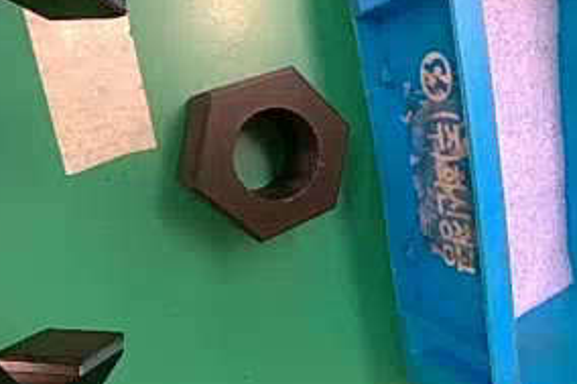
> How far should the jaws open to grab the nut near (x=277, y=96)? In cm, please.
About 9.9 centimeters.
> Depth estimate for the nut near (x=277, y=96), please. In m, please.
It's roughly 0.239 meters from the lens.
